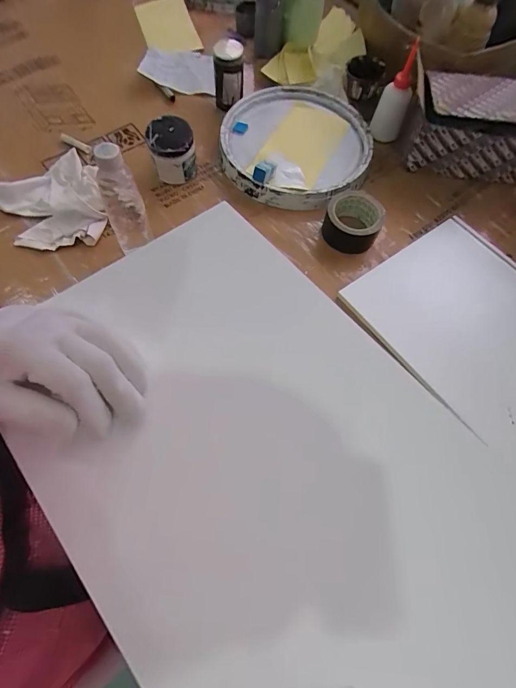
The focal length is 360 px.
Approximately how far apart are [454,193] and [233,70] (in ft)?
1.57

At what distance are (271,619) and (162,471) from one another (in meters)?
0.13

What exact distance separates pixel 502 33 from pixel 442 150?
0.789ft

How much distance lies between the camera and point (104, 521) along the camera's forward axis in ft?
0.84

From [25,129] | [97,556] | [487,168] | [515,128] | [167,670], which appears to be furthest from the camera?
[25,129]

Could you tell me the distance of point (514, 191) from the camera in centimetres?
68.5

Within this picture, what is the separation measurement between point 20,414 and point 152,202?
50.8 cm

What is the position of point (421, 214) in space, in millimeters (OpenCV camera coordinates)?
(333, -262, 721)

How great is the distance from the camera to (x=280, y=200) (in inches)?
24.81

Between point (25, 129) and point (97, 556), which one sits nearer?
point (97, 556)

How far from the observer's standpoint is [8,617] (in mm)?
276

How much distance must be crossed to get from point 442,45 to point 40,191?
31.74 inches

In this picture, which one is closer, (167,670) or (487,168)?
(167,670)

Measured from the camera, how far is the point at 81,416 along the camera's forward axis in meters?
0.25

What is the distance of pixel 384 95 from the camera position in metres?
0.66

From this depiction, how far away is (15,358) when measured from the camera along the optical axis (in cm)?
24.6

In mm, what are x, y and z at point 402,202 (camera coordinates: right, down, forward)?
(290, -284, 711)

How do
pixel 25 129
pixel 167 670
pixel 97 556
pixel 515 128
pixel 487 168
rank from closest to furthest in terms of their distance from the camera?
1. pixel 167 670
2. pixel 97 556
3. pixel 515 128
4. pixel 487 168
5. pixel 25 129

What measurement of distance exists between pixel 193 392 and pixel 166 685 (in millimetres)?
187

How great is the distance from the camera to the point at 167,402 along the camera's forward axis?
0.29 meters

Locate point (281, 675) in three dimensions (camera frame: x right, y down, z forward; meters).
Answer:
(0.015, 0.209, 0.224)

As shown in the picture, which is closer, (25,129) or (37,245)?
(37,245)

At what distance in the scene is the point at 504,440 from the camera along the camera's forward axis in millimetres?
477
